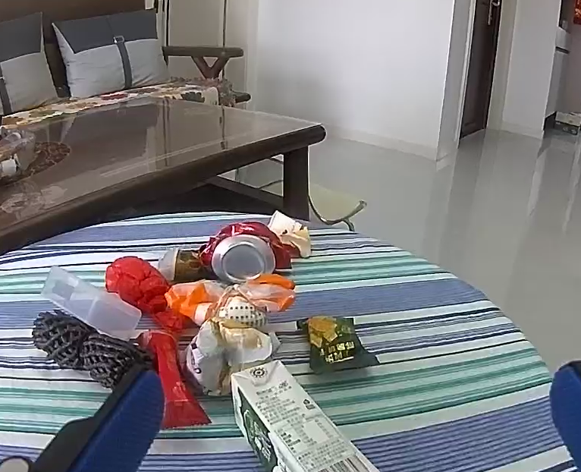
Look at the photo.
What's the depth to the milk carton at (306, 443)? Measure in m.
Answer:
I'd say 0.25 meters.
What's the depth to the green packet at (333, 344)? Measure in m.
Answer:
I'd say 0.38 meters.
What's the depth to point (530, 186)? Measure in m.
Answer:
I'd say 2.34 meters.
What's the depth to point (513, 17)? Measure in m.
Answer:
I'd say 3.15 meters.
What's the depth to point (333, 171)? Measure in m.
Answer:
I'd say 2.37 meters.
